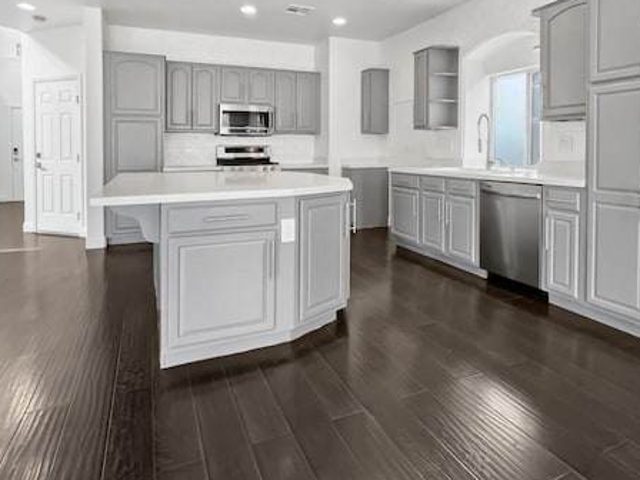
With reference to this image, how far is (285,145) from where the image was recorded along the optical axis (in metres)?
7.58

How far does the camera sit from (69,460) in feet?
6.12

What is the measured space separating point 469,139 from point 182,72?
3854 millimetres

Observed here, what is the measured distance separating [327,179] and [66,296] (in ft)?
7.61

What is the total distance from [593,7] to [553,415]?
2522 mm

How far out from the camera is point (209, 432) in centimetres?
204

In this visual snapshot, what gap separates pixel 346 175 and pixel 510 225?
3416 millimetres

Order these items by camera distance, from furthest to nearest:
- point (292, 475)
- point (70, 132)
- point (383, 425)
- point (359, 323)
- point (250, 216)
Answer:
1. point (70, 132)
2. point (359, 323)
3. point (250, 216)
4. point (383, 425)
5. point (292, 475)

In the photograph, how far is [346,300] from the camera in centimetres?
337

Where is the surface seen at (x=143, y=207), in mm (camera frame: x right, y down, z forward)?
(-893, -165, 2577)

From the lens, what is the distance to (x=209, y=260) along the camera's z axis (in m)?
2.61

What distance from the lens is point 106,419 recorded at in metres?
2.16

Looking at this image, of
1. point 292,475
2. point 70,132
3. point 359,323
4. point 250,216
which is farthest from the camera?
point 70,132

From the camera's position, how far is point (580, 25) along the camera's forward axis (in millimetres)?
3383

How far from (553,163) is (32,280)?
15.4ft

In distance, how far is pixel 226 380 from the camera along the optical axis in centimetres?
249

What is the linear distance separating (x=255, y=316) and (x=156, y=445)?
3.09ft

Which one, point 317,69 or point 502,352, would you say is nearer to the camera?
point 502,352

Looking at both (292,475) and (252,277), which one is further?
(252,277)

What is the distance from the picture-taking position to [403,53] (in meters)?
6.73

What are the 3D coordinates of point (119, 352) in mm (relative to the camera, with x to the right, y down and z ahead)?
(-1133, 636, 2894)

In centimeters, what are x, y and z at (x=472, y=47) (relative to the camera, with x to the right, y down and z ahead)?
(168, -212, 532)

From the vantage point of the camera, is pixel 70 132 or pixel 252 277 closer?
pixel 252 277
